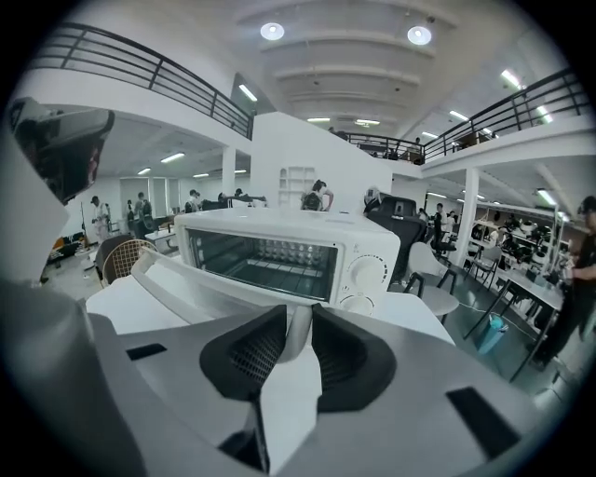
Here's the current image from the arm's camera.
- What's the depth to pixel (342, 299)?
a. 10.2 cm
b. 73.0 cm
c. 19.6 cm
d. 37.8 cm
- c.
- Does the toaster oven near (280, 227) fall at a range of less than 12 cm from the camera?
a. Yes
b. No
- b.
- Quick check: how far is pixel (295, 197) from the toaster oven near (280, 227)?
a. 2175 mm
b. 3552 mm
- b.
